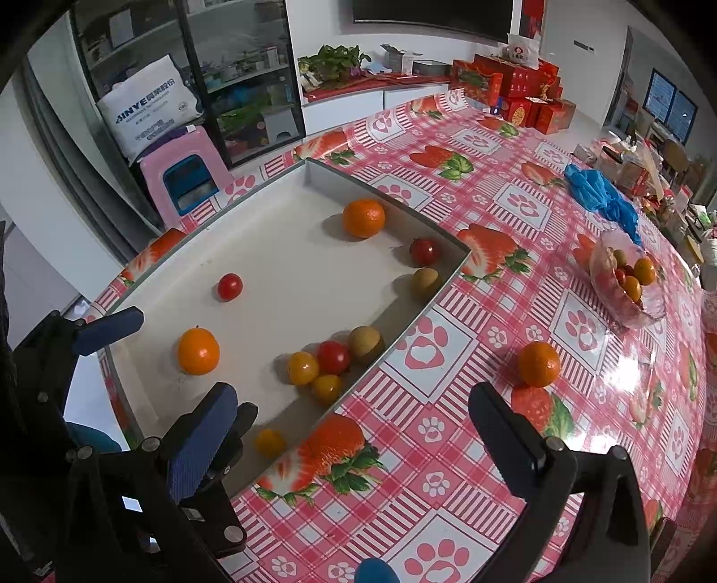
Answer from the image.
Say the depth of pixel <547, 444>.
1. 2.4 in
2. 4.2 in
3. 1.4 in
4. 7.2 in
Answer:
1.
So which is further, pixel <280, 155> or pixel <394, 165>?
1. pixel <394, 165>
2. pixel <280, 155>
Answer:
1.
Find the distance between pixel <308, 427> and the camera.
1. 3.6 in
2. 7.0 in
3. 13.6 in
Answer:
2.
Which one's further back, pixel <395, 480> or pixel <275, 163>?
1. pixel <395, 480>
2. pixel <275, 163>
Answer:
2.
Please tell me the depth of pixel <382, 255> as seen from the camera.
1. 9.8 in
2. 5.3 in
Answer:
1.
Report the point-to-point distance between pixel <280, 155> and pixel <394, 165>.
1. 9.9 in
2. 3.5 in
3. 5.9 in
4. 16.6 in
Answer:
3.
what's the real distance pixel <275, 163> to pixel <395, 480>
1. 13.3 in
2. 6.7 in
Answer:
1.
